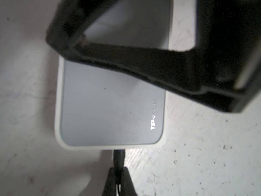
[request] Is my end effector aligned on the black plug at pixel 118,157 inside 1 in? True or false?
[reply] true
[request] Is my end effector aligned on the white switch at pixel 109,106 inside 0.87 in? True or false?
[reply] false
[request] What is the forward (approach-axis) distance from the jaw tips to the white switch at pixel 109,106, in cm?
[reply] 0.8
